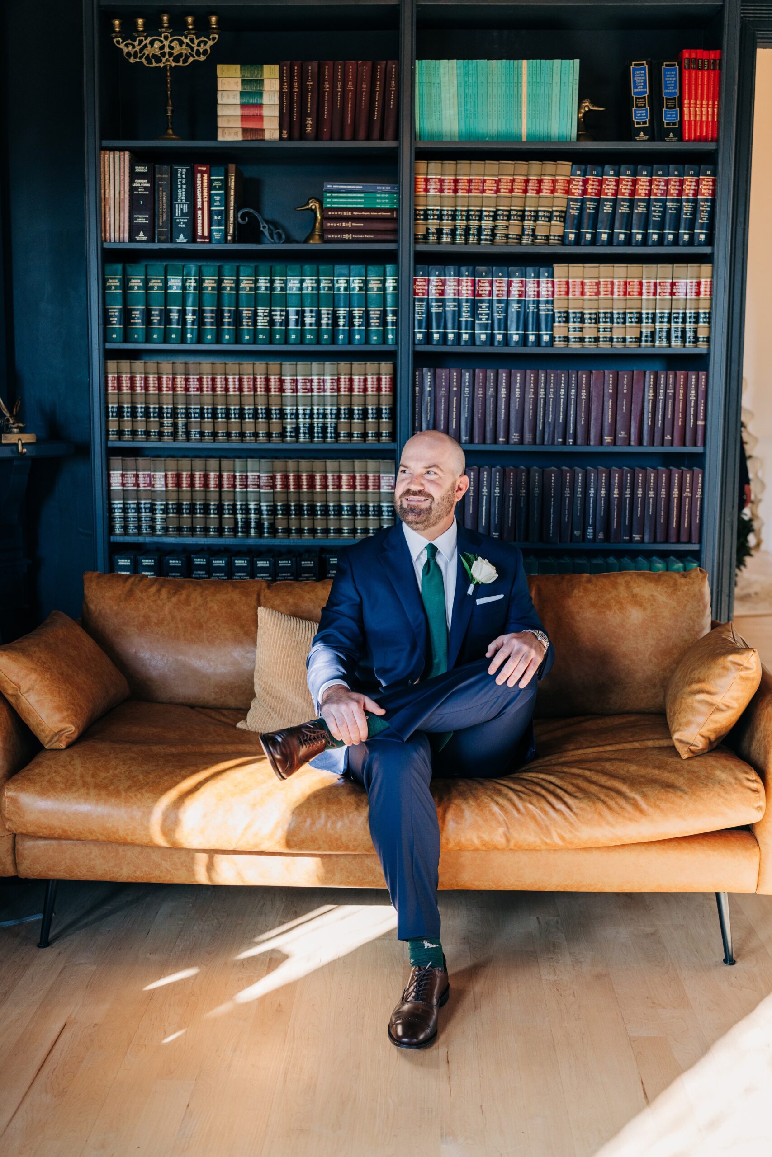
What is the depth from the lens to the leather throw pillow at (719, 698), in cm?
234.6
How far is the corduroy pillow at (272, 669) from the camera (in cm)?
270.5
